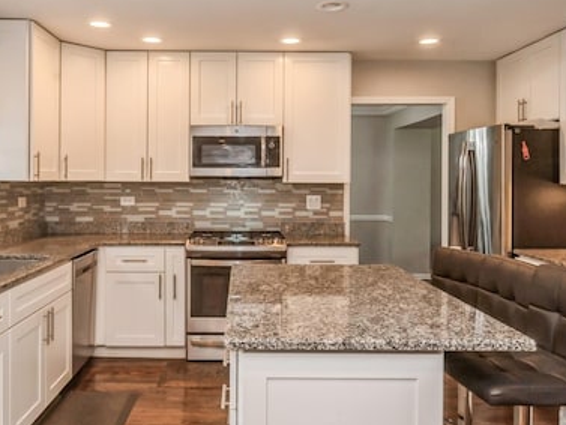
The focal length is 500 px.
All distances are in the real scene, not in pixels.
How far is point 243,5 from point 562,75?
7.14ft

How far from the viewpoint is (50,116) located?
336cm

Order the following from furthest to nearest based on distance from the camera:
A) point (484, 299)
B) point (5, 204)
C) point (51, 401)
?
point (5, 204), point (51, 401), point (484, 299)

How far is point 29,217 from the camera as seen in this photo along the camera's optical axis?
12.4 feet

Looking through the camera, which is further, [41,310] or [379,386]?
[41,310]

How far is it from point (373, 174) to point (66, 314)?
4.71 metres

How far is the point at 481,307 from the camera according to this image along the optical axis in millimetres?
2248

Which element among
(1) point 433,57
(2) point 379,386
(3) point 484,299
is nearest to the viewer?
(2) point 379,386

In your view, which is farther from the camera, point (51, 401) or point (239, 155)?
point (239, 155)

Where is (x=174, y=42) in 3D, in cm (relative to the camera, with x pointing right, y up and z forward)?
(-82, 128, 362)

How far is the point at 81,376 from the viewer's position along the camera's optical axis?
3.35 metres

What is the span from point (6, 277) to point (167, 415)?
4.07 ft

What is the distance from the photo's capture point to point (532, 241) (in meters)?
3.44

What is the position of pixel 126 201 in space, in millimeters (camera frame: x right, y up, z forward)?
(-1340, 90, 4155)

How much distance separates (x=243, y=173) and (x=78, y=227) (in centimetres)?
151

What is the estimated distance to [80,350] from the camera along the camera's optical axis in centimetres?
329

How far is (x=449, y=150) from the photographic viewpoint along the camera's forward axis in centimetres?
416

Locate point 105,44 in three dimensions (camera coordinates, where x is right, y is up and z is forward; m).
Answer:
(-1.36, 1.29, 3.62)

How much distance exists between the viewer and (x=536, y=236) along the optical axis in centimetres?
345

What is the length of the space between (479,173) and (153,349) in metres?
2.64

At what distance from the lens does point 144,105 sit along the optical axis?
12.6 feet

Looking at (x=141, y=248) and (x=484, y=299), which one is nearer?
(x=484, y=299)

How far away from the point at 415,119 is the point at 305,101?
2.29 m
